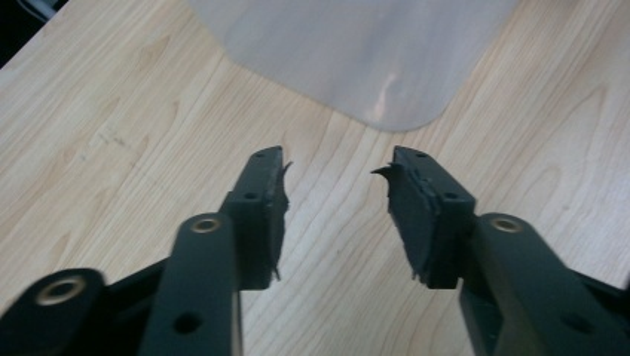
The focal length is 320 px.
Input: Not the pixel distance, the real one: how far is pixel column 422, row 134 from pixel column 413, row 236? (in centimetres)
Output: about 9.6 centimetres
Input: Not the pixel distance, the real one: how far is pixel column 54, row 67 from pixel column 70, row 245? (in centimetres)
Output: about 19.6 centimetres
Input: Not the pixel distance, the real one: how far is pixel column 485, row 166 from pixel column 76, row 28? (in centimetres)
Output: about 38.9 centimetres
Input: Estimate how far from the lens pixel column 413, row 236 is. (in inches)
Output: about 3.6 inches
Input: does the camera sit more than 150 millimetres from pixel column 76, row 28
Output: yep
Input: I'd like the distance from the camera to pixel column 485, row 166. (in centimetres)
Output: about 15.7 centimetres
